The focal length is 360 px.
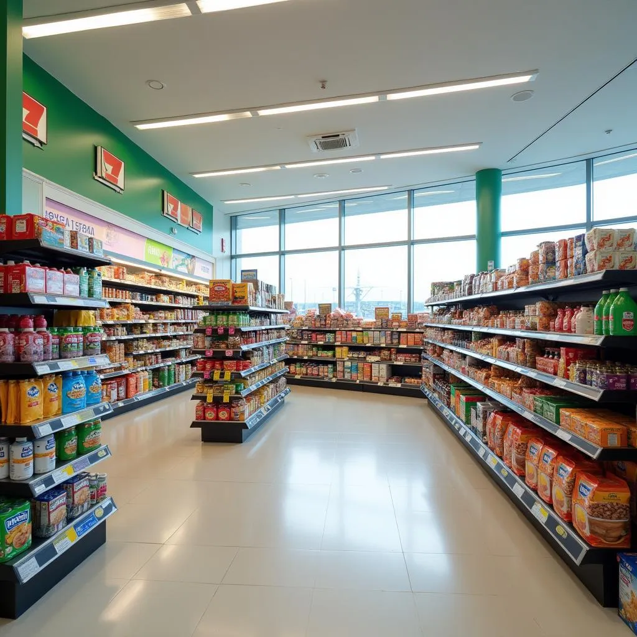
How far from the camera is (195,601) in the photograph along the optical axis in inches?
77.7

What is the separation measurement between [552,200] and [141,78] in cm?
840

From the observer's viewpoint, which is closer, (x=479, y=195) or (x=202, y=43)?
(x=202, y=43)

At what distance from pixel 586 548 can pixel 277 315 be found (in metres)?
6.16

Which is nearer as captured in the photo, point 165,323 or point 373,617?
point 373,617

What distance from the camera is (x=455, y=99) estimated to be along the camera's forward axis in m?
5.36

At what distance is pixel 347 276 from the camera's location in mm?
10250

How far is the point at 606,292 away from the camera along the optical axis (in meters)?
2.11

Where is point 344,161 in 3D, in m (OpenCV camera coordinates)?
(0.53, -3.23, 7.41)

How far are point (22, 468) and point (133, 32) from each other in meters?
4.58

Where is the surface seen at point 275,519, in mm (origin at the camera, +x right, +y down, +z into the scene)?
(-336, 1558, 2801)

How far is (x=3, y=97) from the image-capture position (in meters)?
2.69

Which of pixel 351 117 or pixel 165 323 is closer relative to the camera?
pixel 351 117

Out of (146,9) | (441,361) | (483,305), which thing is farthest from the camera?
(441,361)

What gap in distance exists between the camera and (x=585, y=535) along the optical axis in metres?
2.01

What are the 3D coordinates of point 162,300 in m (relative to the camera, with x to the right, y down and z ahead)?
(-3.28, -0.38, 7.57)

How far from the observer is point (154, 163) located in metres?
7.38

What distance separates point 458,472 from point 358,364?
456 cm

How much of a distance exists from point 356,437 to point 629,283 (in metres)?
3.37

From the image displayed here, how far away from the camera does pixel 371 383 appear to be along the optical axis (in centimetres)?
800

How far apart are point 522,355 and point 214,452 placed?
3452 mm

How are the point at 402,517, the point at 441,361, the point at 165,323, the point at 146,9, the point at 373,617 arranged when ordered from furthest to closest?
the point at 165,323, the point at 441,361, the point at 146,9, the point at 402,517, the point at 373,617

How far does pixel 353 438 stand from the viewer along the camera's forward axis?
15.5ft
